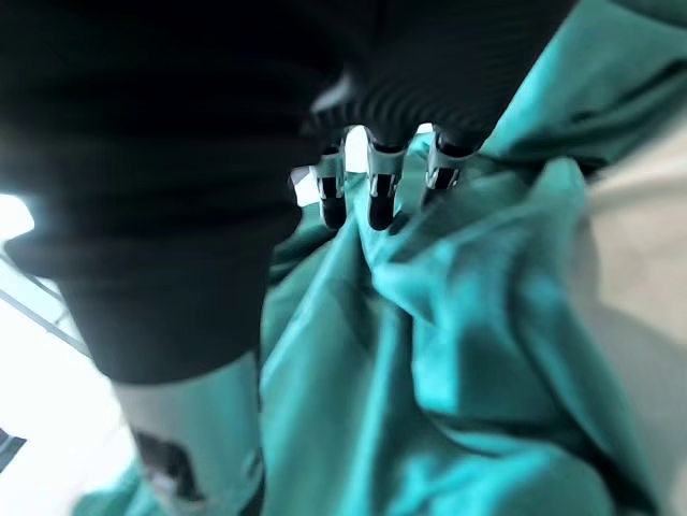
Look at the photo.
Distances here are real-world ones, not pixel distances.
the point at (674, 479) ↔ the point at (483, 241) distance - 9 cm.
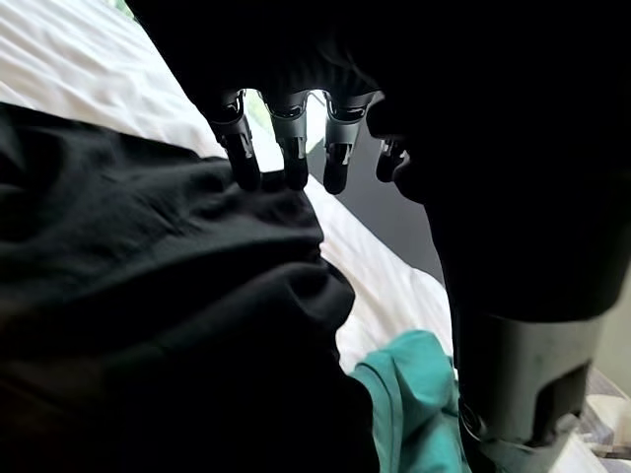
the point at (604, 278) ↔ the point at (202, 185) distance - 29 cm.
